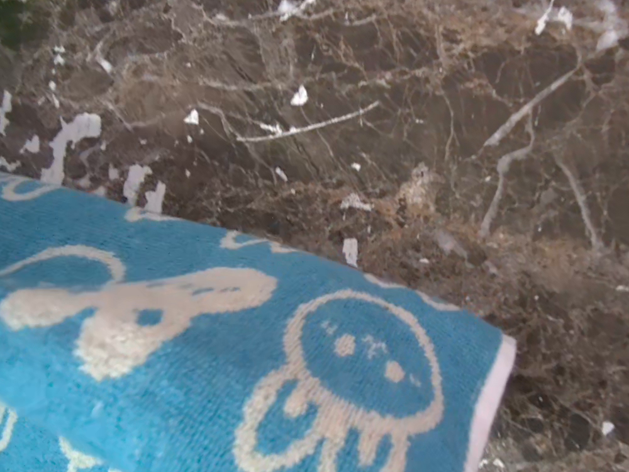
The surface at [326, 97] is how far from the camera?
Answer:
Depth: 0.196 meters.
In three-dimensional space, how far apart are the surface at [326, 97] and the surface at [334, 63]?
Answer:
Around 0.014 meters, point to point.
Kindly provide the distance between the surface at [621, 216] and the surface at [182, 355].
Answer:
Just about 0.158 meters.
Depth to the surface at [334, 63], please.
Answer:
I'd say 0.197 meters.
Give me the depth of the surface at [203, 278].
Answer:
Its depth is about 0.144 meters.
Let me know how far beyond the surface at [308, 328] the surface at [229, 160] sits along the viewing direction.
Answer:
0.091 meters more distance.
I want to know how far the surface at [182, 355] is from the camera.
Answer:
Around 0.116 meters.
